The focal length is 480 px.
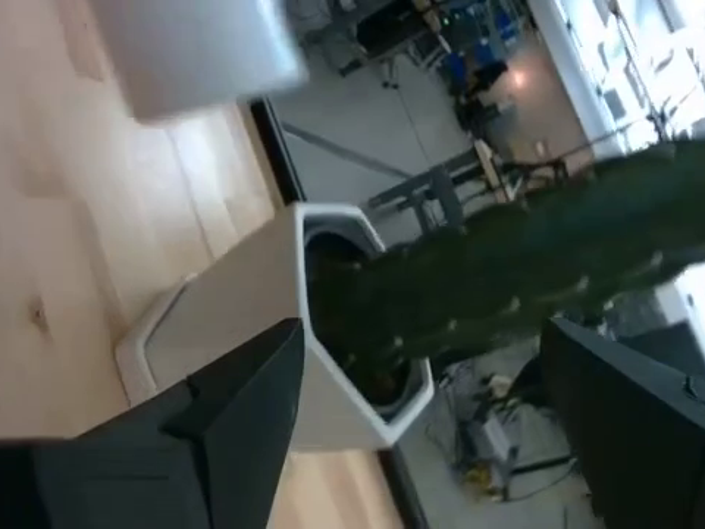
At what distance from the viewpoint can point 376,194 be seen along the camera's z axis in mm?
3377

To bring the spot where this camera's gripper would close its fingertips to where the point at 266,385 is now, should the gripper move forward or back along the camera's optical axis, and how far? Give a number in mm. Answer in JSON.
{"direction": "back", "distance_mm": 28}

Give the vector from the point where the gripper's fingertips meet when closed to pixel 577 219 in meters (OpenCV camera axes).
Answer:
(0.083, -0.038, 0.100)

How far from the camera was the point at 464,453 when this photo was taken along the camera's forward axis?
2981 millimetres

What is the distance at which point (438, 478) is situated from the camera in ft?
8.580

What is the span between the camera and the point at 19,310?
248 mm

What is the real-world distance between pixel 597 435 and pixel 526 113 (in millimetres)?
4439

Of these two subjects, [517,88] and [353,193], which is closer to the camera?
[353,193]

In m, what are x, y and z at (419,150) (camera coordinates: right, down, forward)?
(0.684, -1.153, 4.793)

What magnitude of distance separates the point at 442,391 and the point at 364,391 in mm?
2928

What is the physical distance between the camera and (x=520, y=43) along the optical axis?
4.044m

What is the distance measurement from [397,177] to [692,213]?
3813 millimetres

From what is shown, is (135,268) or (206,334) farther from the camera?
(135,268)

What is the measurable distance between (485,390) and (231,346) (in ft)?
11.028

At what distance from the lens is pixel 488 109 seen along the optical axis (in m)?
4.193

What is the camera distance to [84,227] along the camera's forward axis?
29.7cm

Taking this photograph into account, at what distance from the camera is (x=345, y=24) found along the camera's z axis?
319.2 cm

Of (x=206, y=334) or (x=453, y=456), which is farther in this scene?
(x=453, y=456)

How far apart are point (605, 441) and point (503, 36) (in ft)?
15.461

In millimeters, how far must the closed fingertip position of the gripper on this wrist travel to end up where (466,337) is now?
135

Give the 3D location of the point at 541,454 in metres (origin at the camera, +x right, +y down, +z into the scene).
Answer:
(1.310, 1.318, 3.208)

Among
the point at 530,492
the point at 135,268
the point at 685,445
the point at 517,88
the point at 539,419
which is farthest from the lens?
the point at 517,88

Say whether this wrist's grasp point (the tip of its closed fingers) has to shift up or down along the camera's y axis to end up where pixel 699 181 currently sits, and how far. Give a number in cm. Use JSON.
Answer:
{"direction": "up", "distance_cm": 5.3}

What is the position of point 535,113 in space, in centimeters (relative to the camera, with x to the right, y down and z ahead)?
(158.9, -130.8, 401.2)

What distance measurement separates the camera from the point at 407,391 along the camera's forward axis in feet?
0.935

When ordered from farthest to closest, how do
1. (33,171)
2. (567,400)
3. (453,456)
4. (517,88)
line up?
(517,88)
(453,456)
(33,171)
(567,400)

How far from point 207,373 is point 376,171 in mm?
3570
